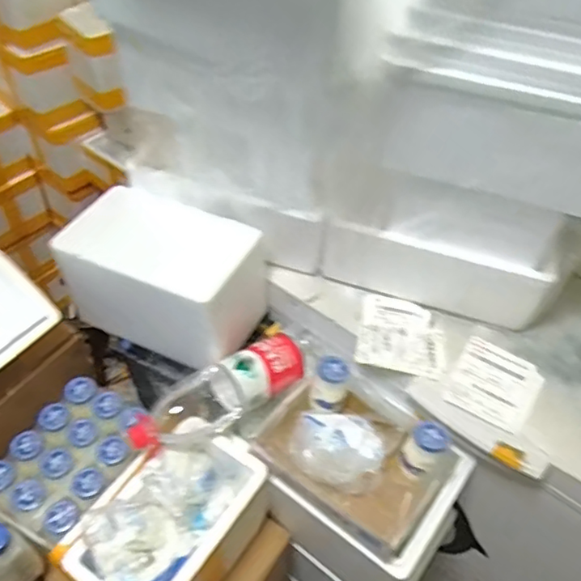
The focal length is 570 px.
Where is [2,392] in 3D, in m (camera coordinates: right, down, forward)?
(-0.439, 0.155, 0.868)

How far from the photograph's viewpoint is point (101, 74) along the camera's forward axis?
48.06 inches

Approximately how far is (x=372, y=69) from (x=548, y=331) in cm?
51.7

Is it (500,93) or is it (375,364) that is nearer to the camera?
(500,93)

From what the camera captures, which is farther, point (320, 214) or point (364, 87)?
point (320, 214)

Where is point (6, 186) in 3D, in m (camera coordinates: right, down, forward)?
(-0.734, -0.268, 1.471)

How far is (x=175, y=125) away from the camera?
81.3 cm

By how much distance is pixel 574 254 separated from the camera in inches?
31.56

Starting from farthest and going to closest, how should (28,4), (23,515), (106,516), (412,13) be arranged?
(28,4)
(23,515)
(106,516)
(412,13)

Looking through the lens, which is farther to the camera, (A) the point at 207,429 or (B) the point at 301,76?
(A) the point at 207,429

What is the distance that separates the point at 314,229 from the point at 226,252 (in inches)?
5.86

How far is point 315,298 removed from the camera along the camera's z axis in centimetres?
93.8

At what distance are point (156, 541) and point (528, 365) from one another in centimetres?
58.4

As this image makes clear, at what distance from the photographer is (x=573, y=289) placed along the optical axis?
3.191 ft

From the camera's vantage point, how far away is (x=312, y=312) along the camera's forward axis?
0.930 metres

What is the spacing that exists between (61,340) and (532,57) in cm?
77.9

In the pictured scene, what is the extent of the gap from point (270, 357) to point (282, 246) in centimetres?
19.0

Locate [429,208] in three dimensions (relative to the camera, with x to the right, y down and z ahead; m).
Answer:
(0.197, -0.117, 0.810)

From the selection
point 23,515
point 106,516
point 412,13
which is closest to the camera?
point 412,13

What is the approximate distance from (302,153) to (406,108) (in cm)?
15.8

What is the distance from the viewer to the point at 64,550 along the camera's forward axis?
0.723 m

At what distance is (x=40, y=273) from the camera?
1670 millimetres

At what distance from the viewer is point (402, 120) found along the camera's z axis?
703mm
